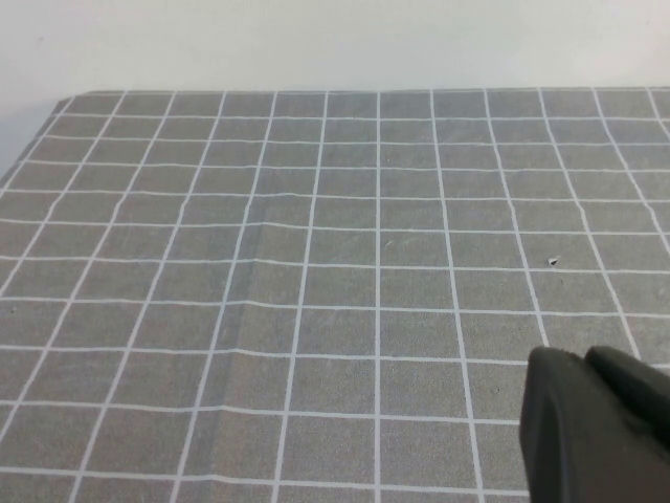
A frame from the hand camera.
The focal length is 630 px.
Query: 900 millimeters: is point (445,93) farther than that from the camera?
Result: No.
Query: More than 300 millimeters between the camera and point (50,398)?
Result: Yes.
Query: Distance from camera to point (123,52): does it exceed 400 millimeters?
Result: Yes.
